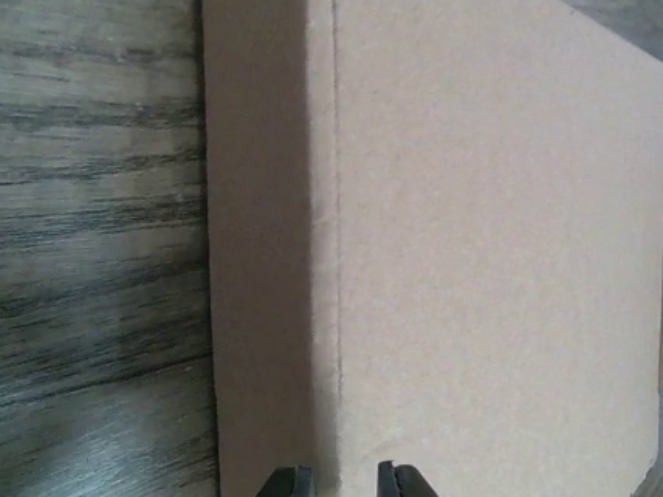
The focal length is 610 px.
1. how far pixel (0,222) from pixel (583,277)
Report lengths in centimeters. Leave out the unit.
15.6
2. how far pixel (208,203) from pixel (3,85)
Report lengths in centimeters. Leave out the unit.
4.0
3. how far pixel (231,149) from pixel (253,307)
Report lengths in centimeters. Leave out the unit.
3.0
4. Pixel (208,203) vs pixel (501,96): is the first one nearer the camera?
Yes.
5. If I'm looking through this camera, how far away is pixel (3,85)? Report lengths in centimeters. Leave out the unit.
9.6
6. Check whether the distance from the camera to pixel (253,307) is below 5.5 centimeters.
No.
